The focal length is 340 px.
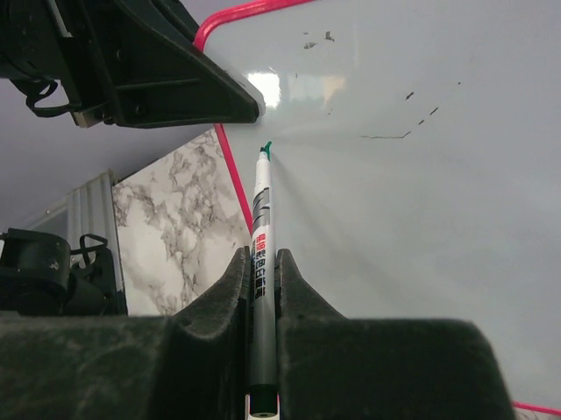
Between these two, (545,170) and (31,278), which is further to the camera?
(31,278)

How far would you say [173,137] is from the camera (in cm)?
65.9

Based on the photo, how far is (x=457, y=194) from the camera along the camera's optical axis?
182 mm

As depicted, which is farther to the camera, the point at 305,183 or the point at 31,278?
the point at 31,278

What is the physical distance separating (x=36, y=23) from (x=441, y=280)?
269 millimetres

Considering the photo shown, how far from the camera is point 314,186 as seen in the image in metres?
0.21

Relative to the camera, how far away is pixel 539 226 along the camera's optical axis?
17.6 centimetres

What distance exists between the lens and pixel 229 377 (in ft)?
0.23

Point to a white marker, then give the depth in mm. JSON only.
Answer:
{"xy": [260, 227], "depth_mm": 149}

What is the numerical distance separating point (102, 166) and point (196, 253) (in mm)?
315

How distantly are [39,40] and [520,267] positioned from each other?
11.64 inches

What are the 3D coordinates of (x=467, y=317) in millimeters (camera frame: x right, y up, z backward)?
(122, -69, -225)

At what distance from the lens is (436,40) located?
0.479 feet

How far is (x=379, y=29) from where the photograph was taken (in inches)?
5.91

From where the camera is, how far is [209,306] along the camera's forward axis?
8.6 centimetres

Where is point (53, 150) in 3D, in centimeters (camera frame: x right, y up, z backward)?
(-39.7, 10.8, -58.8)

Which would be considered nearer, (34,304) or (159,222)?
(34,304)

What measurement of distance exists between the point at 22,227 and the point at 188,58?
2.181 ft
